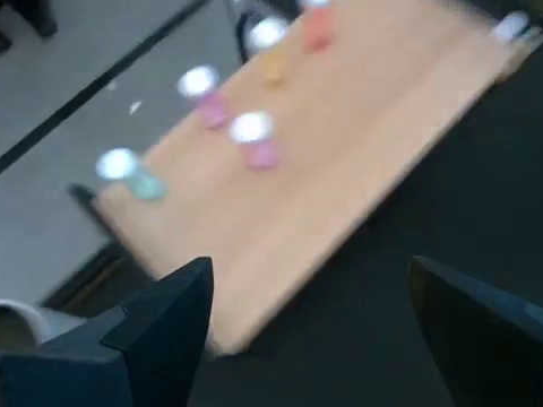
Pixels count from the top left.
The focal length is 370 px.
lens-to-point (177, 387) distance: 74 mm.
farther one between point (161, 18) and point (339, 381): Point (161, 18).
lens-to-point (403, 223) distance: 460 mm.
